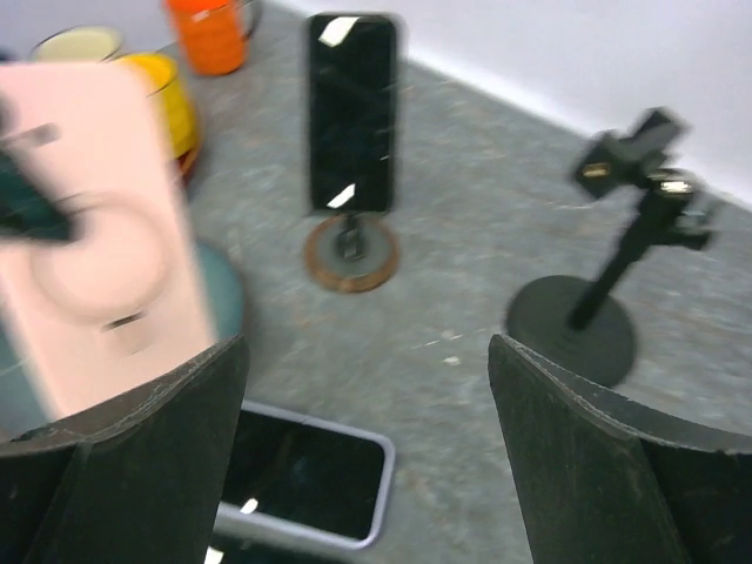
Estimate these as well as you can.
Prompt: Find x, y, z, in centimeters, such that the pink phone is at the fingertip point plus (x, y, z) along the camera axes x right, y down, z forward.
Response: (-11.4, -0.8, 4.9)

